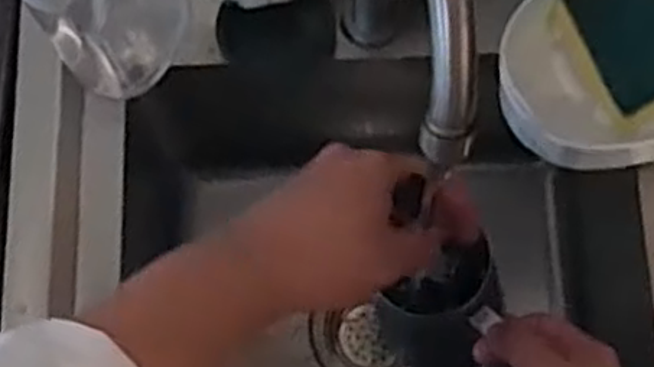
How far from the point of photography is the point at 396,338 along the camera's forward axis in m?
0.682

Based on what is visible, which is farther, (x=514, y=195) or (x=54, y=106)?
(x=514, y=195)

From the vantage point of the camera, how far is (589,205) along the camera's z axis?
31.50 inches

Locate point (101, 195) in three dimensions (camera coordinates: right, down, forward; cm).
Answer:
(-15.2, 0.8, 64.8)

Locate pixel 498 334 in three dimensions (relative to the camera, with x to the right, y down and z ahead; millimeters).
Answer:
(104, 91, 582)

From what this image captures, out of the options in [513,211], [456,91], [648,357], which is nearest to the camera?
[456,91]

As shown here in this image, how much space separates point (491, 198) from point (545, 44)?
0.222 metres

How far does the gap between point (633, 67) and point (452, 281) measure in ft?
0.609

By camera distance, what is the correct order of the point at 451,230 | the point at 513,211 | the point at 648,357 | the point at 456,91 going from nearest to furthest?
1. the point at 456,91
2. the point at 451,230
3. the point at 648,357
4. the point at 513,211

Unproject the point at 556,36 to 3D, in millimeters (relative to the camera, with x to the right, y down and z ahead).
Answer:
(160, -102, 670)

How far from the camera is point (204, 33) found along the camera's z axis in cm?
69.0

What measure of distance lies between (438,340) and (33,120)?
0.317 meters

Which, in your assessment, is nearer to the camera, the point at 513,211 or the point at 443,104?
the point at 443,104

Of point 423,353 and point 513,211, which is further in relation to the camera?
point 513,211

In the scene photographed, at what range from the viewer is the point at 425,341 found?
669mm

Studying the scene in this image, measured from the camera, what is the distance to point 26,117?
662mm

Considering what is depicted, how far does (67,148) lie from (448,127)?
353 mm

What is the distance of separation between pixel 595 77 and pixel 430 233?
8.22 inches

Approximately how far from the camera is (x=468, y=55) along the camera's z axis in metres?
0.365

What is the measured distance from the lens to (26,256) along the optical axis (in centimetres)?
63.0

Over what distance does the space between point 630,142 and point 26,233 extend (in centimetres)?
40.1

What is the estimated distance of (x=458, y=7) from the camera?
1.182 feet

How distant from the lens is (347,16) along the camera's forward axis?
0.678 meters
